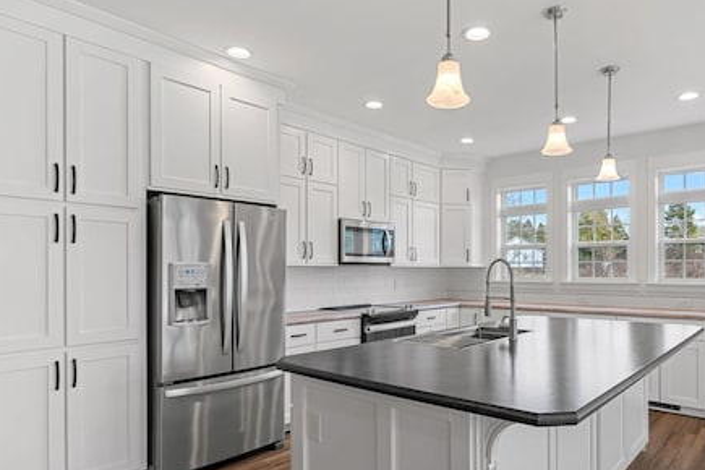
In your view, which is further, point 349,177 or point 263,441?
point 349,177

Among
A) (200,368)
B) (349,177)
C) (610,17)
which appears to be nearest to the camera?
(610,17)

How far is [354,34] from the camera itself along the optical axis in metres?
3.02

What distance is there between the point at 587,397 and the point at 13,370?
2.65 m

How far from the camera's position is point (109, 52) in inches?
118

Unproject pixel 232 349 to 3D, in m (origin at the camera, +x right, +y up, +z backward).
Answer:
(-0.76, -0.74, -3.27)

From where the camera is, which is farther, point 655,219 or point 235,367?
point 655,219

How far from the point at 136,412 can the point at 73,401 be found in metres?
0.34

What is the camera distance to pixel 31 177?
2.72 meters

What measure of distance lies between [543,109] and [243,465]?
3627mm

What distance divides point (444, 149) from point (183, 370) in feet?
12.7

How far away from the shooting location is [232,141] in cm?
352

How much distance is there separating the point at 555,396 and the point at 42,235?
2582mm

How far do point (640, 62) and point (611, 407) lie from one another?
2.24 m

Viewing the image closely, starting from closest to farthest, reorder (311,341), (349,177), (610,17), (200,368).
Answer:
(610,17) < (200,368) < (311,341) < (349,177)

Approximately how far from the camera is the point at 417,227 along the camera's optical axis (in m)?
5.58

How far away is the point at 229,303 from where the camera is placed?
3246mm

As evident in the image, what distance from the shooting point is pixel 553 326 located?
304cm

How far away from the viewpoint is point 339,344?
428 centimetres

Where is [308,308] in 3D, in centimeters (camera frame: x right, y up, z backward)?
(-40, -72, -482)

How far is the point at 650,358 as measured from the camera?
191 centimetres

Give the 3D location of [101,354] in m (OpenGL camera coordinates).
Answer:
(-1.36, -0.66, -2.88)
